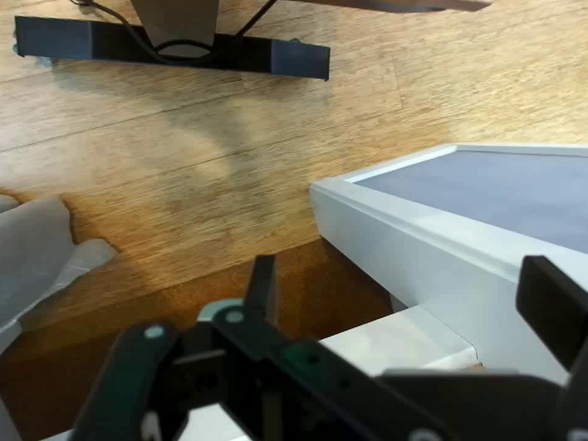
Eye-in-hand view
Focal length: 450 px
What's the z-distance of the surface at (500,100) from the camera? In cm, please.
122.5
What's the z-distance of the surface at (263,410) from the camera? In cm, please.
10.0
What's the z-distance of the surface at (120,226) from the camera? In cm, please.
109.1
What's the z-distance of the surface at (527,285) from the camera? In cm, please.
15.0
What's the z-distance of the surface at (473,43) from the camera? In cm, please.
118.3
